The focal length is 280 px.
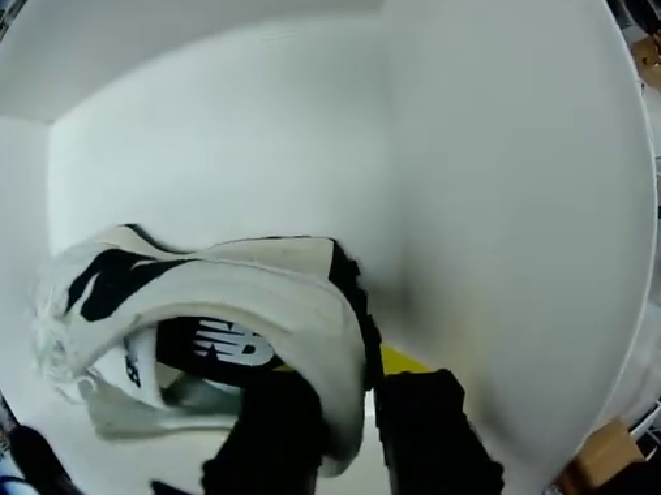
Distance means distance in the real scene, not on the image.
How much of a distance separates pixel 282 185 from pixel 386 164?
62mm

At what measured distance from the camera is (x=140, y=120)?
156 millimetres

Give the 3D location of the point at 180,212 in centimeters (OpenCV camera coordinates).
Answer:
(-10.2, -2.3, 16.5)

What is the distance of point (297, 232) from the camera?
0.530 ft

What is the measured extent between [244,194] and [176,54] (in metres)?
0.134

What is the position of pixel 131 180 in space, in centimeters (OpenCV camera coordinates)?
(-15.3, -5.0, 16.4)

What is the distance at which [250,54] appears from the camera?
0.473 feet

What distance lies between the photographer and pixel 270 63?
14.5 cm

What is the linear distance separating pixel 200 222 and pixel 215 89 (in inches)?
3.54

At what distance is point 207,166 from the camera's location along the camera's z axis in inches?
6.24

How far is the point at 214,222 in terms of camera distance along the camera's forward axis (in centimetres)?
16.4

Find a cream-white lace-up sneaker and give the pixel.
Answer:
(227, 318)

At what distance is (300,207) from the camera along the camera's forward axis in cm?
15.9

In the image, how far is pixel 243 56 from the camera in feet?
0.475

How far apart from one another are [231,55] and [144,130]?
0.278 feet
